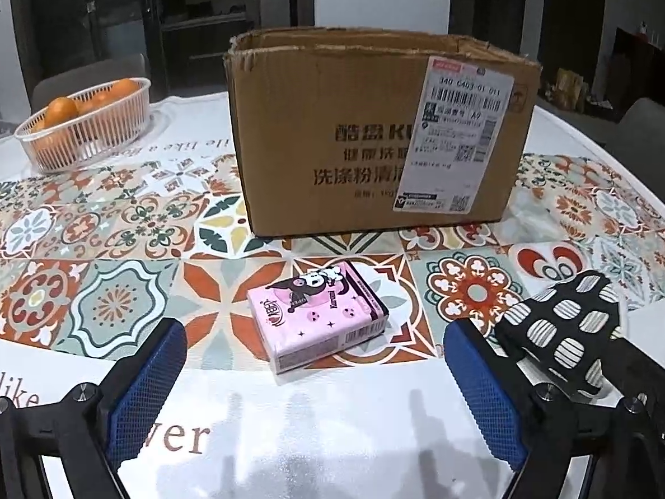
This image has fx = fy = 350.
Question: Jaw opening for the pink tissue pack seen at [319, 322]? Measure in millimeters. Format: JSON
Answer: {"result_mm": 69}

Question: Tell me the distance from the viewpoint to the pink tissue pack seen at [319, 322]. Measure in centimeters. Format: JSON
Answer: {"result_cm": 18.1}

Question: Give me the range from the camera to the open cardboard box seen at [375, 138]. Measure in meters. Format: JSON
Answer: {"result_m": 0.229}

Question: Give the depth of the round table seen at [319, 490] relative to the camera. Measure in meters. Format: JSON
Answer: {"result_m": 0.131}

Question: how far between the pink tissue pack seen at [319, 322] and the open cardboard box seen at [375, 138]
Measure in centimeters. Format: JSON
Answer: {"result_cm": 12.8}

